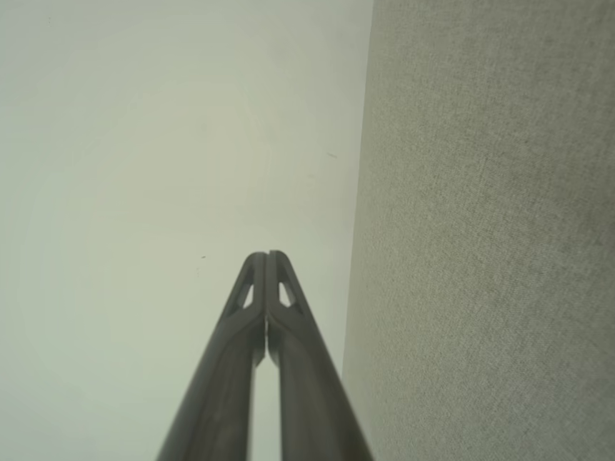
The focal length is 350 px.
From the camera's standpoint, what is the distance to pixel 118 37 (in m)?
0.337

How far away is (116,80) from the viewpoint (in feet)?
1.115

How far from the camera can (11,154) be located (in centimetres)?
33.8

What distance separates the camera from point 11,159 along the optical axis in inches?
13.38

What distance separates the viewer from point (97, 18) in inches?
13.08
